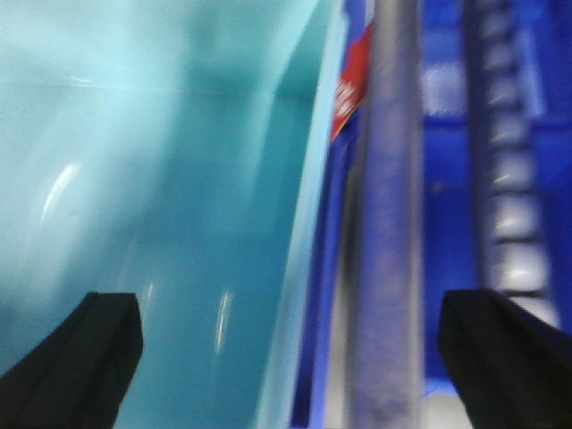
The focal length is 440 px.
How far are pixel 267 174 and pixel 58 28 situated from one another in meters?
0.149

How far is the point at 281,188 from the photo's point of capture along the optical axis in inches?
10.90

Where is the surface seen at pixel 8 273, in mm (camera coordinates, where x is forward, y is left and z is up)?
(244, 154, -38)

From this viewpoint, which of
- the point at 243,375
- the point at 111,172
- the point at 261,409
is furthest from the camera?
the point at 111,172

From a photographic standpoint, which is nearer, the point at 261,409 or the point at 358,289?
the point at 261,409

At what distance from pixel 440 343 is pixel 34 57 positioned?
0.945 ft

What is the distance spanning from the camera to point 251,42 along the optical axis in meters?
0.257

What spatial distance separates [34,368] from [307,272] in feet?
0.361

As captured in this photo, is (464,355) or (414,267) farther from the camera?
(414,267)

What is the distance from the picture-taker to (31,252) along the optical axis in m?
0.267

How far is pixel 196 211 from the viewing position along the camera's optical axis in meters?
0.271

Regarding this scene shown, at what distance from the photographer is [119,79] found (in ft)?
0.973

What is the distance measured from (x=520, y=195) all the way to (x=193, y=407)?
0.243m

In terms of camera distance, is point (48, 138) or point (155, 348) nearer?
point (155, 348)

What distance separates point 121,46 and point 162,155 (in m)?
0.070

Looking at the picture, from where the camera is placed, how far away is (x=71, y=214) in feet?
0.894

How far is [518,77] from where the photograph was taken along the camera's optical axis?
359mm

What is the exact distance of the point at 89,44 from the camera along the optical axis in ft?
0.891

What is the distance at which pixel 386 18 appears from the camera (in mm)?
327

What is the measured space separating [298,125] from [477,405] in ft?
0.735

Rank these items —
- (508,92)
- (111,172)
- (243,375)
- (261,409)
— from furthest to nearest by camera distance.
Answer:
(508,92), (111,172), (243,375), (261,409)

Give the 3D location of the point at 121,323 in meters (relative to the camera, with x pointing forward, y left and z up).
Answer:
(0.102, 0.038, -0.028)

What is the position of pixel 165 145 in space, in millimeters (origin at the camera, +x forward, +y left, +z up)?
(287, 80, 38)
